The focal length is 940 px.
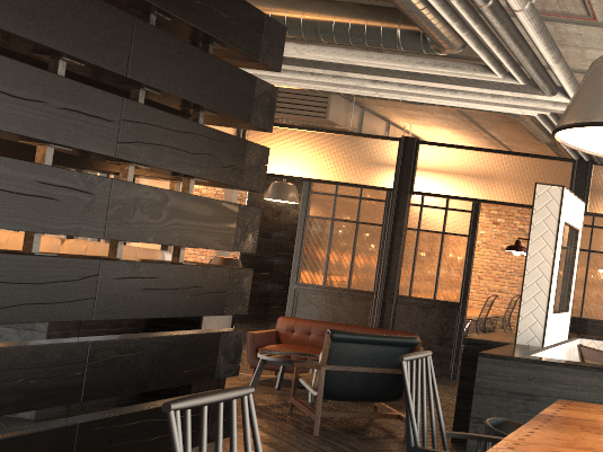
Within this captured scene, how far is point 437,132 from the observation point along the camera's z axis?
12.7 metres

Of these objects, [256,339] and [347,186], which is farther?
[347,186]

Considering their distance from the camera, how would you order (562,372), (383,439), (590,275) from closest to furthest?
(562,372) < (383,439) < (590,275)

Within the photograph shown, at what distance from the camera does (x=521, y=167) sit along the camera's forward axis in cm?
1044

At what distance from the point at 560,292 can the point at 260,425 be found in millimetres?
2527

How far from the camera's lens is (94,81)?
261 inches

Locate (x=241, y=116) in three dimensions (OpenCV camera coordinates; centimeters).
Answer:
(-32, -64, 613)

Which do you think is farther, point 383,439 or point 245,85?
point 383,439

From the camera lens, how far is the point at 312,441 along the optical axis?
7.18m

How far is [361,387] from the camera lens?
299 inches

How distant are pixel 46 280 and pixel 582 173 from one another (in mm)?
6721

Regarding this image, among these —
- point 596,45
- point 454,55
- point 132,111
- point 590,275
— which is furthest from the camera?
point 590,275

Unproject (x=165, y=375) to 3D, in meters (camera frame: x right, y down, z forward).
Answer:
(-0.68, 0.82, 5.71)

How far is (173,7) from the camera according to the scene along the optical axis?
5.39 m

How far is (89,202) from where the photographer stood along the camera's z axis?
16.4 feet

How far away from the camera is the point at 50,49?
15.4ft

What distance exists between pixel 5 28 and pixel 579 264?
26.3 feet

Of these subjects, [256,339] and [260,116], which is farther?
[256,339]

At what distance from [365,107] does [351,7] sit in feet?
16.9

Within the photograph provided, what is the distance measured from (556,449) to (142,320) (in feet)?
9.59

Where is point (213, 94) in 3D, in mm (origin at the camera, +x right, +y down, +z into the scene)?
(-440, -726, 5825)

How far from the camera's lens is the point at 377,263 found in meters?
12.1

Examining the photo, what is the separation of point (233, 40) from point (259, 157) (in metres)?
0.78
